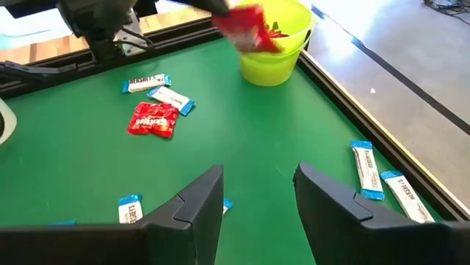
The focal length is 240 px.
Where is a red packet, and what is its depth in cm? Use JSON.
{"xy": [156, 116], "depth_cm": 41.9}
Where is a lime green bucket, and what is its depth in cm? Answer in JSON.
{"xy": [266, 67], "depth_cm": 43.0}
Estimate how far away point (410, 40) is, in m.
2.028
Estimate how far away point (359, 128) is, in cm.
41.2
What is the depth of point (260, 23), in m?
0.250
